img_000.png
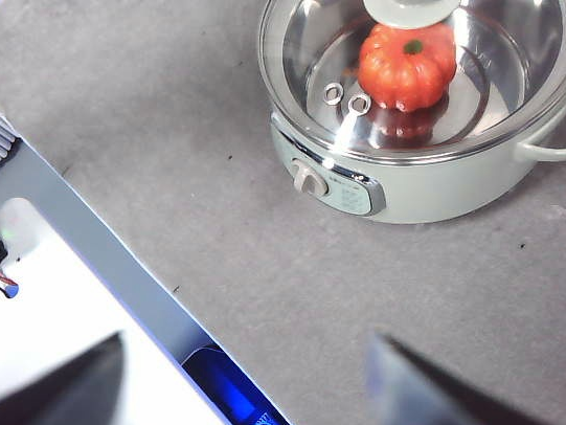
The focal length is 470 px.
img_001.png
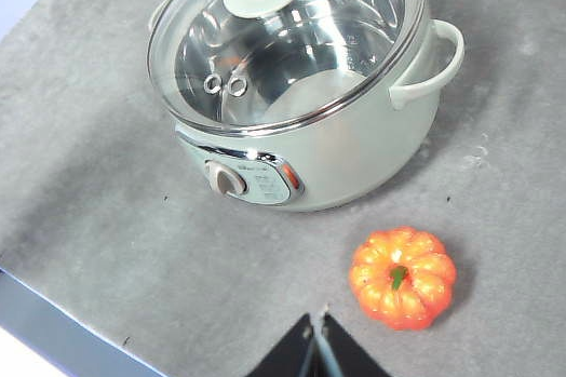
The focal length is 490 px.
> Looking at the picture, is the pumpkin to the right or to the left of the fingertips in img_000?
right
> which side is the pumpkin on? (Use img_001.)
right
